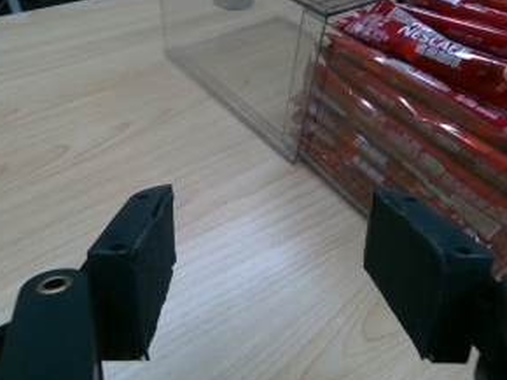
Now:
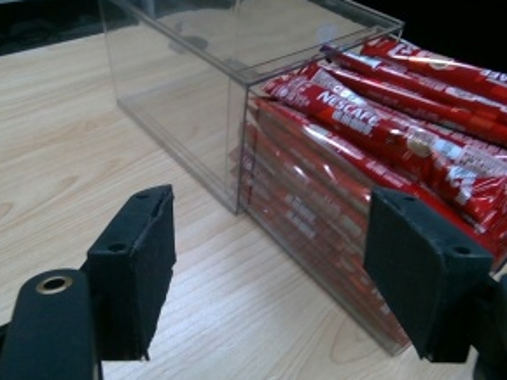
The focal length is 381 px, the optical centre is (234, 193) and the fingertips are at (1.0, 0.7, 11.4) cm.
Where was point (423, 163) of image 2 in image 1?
out of view
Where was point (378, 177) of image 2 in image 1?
[470, 109]
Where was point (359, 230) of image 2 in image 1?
[441, 168]
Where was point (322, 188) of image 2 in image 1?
[401, 126]
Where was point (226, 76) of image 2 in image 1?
[300, 9]
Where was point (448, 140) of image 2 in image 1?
out of view
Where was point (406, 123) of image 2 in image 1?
[494, 60]
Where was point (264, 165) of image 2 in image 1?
[333, 107]
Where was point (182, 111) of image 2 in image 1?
[234, 63]
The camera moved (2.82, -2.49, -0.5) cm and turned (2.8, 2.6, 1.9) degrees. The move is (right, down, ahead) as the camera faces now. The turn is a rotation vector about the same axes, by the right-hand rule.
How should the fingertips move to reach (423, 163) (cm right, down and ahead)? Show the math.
In image 1: out of view, so can't triangulate
Estimated depth ≈ 18.0 cm
Right of the camera = (x - centre x) * depth / focal length = (423 - 234) * 18.0 / 381 = 8.9 cm
Down from the camera = (y - centre y) * depth / focal length = (163 - 193) * 18.0 / 381 = -1.4 cm
From the fingertips = (right, down, depth) - fingertips = (8.9, -1.4, 18.0) - (1.0, 0.7, 11.4) = (7.9, -2.1, 6.6) cm
Between the fingers? no
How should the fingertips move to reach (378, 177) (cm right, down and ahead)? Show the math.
In image 1: (470, 109)
Lens distortion: small
Without the rotation = (470, 109) rotated by (-2.8, -2.6, -1.9) degrees = (442, 123)
Shift in x = 442 - 378 = 64 px
Pixels from centre = 442 - 234 = 208 px
Depth = (focal length * move right - pixels from centre * move ahead) / shift = (381 * 2.82 - 208 * (-0.5)) / 64 = (1074.42 - (-104)) / 64 = 1178.42 / 64 = 18.4 cm
Right of the camera = (x - centre x) * depth / focal length = (378 - 234) * 18.4 / 381 = 7.0 cm
Down from the camera = (y - centre y) * depth / focal length = (177 - 193) * 18.4 / 381 = -0.8 cm
From the fingertips = (right, down, depth) - fingertips = (7.0, -0.8, 18.4) - (1.0, 0.7, 11.4) = (6.0, -1.5, 7.0) cm
Between the fingers? no
